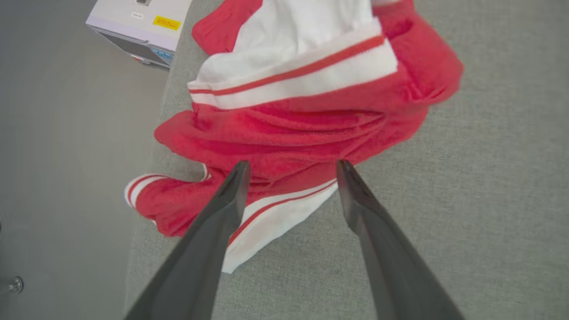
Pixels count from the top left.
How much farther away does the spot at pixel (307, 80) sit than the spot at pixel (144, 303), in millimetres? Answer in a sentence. How much farther the spot at pixel (307, 80) is than the spot at pixel (144, 303) from the camera: 44 millimetres.
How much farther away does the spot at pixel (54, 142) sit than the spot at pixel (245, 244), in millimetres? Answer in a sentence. How much farther the spot at pixel (54, 142) is than the spot at pixel (245, 244) from the camera: 494 millimetres.
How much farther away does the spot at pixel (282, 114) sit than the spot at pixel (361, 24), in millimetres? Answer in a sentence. How much farther the spot at pixel (282, 114) is than the spot at pixel (361, 24) from the camera: 37 millimetres.
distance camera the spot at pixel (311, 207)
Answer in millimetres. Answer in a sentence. The depth of the spot at pixel (311, 207) is 161 millimetres.
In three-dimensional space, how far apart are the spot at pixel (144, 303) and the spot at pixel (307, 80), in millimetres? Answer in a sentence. The direct distance between the spot at pixel (144, 303) and the spot at pixel (307, 80) works out to 91 millimetres.
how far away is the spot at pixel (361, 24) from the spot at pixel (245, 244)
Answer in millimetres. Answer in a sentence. Between the spot at pixel (245, 244) and the spot at pixel (361, 24), the distance is 155 millimetres.
